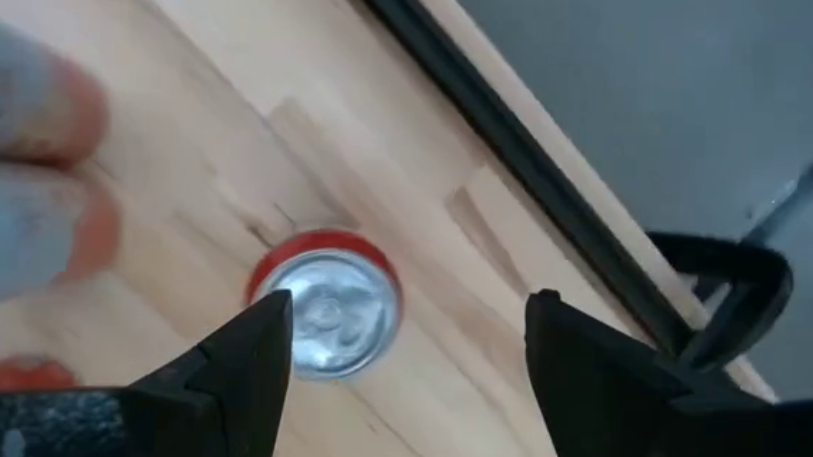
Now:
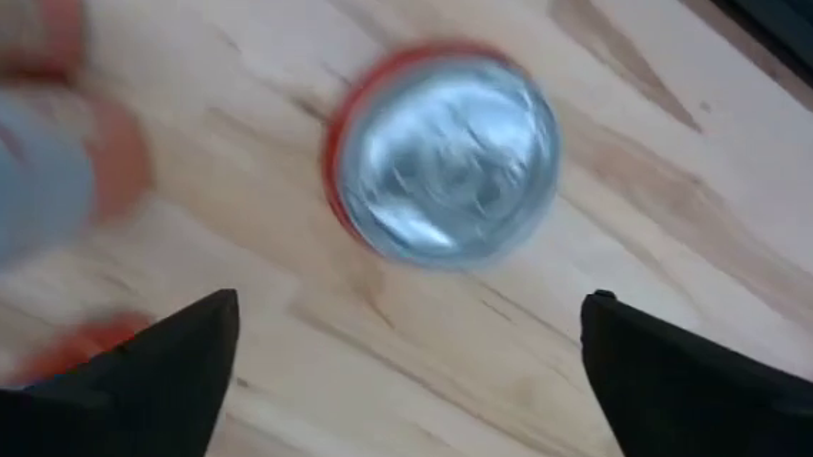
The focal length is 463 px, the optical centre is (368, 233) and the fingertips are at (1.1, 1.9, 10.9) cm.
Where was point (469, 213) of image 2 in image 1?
[335, 347]
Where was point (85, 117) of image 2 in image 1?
[77, 200]
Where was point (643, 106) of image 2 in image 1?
[501, 286]
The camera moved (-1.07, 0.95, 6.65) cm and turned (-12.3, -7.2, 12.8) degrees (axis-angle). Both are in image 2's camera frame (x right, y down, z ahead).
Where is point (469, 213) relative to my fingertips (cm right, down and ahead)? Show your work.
Match in image 1: (335, 347)
Lens distortion: small
With the camera's turn undone = (335, 347) rotated by (12.3, 7.2, -12.8) degrees = (408, 244)
Parallax in x = 408 − 469 = -61 px
Pixels from centre = 408 − 368 = 40 px
Depth = (focal length × move right − pixels from centre × move ahead) / parallax = (463 × (-1.07) − 40 × 6.65) / (-61) = (-495.41 − 266) / (-61) = -761.41 / (-61) = 12.5 cm
Right of the camera = (x − centre x) × depth / focal length = (469 − 368) × 12.5 / 463 = 2.7 cm
Down from the camera = (y − centre y) × depth / focal length = (213 − 233) × 12.5 / 463 = -0.5 cm
From the fingertips = (right, down, depth) − fingertips = (2.7, -0.5, 12.5) − (1.1, 1.9, 10.9) = (1.6, -2.4, 1.6) cm
If I closed now, would that point be between the fingertips? no
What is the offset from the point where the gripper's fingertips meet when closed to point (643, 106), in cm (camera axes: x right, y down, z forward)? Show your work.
Match in image 1: (501, 286)
Lens distortion: small
With the camera's turn undone = (501, 286) rotated by (12.3, 7.2, -12.8) degrees = (565, 148)
Parallax in x = 565 − 643 = -78 px
Pixels from centre = 565 − 368 = 197 px
Depth = (focal length × move right − pixels from centre × move ahead) / parallax = (463 × (-1.07) − 197 × 6.65) / (-78) = (-495.41 − 1310.05) / (-78) = -1805.46 / (-78) = 23.1 cm
Right of the camera ≈ 13.9 cm
Down from the camera ≈ -6.4 cm
From the fingertips = (right, down, depth) − fingertips = (13.9, -6.4, 23.1) − (1.1, 1.9, 10.9) = (12.8, -8.3, 12.2) cm
If I closed now, would that point be between the fingertips? no
